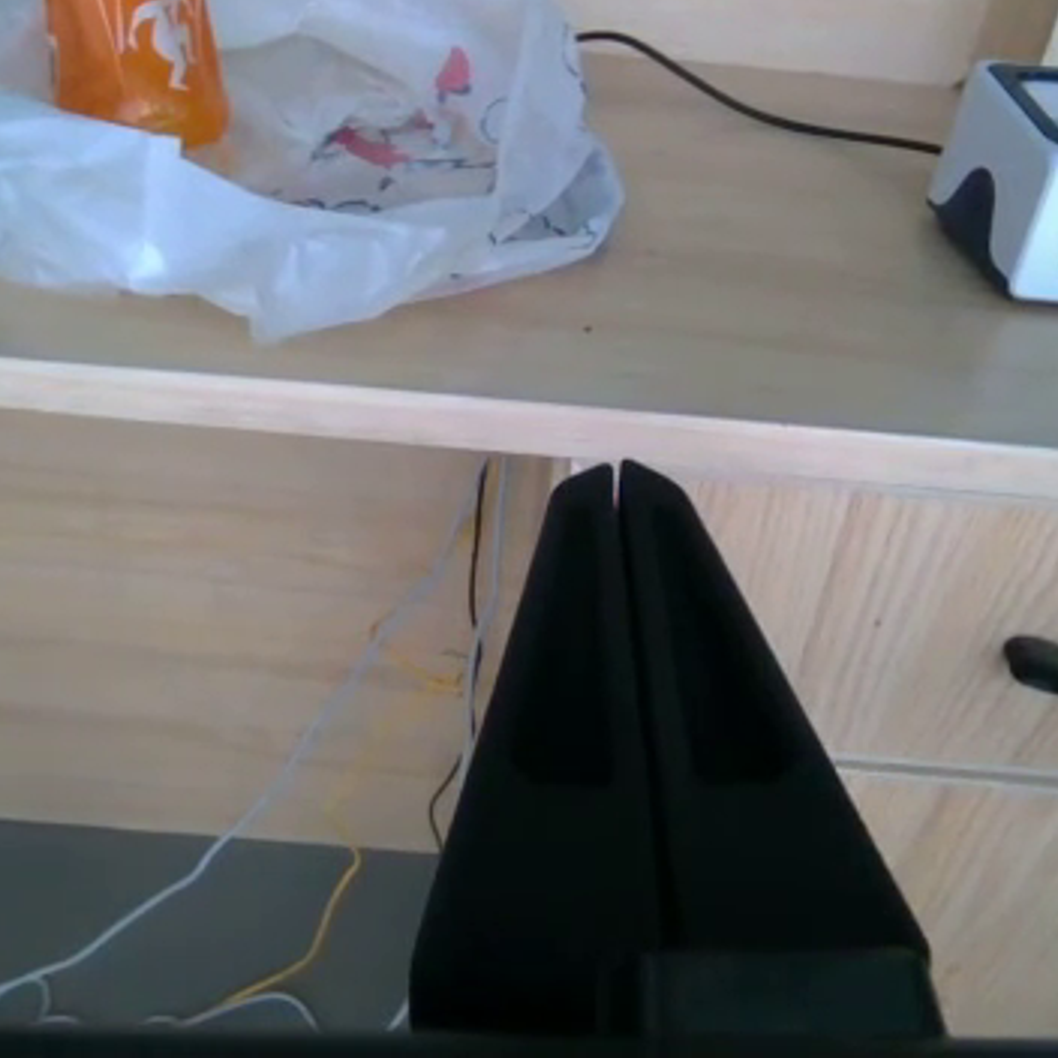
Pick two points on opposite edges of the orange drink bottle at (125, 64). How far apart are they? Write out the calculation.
True size ≈ 6.5 cm
Endpoints: (52, 64), (220, 64)
Apparent size = 220 − 52 = 168 px
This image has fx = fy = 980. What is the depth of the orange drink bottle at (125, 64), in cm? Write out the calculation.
Distance from the camera = focal length × true size / apparent size = 980 × 6.5 / 168 = 37.9 cm
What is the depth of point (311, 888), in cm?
113.3
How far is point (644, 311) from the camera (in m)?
0.337
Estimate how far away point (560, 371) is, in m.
0.306
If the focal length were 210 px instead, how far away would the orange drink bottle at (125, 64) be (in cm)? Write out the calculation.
Distance from the camera = focal length × true size / apparent size = 210 × 6.5 / 168 = 8.1 cm
